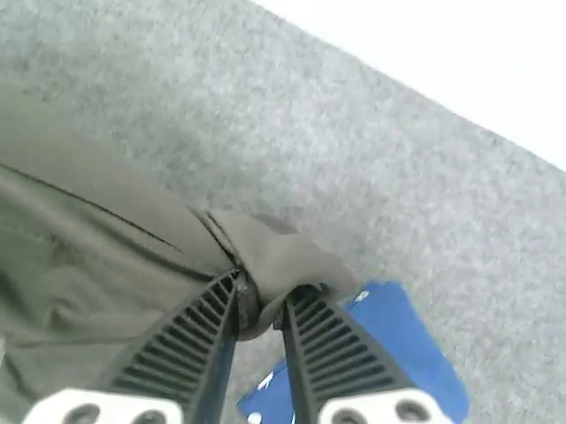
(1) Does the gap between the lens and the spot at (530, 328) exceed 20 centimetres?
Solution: yes
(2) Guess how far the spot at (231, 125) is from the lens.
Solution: 37.6 centimetres
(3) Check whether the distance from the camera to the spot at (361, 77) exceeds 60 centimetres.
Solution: no
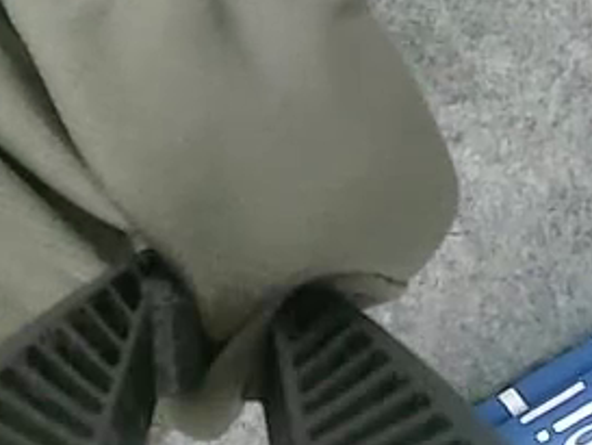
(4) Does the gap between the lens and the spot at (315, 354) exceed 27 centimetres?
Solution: no
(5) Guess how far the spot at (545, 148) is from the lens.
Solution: 26.7 centimetres
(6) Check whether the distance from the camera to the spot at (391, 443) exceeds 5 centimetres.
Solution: yes
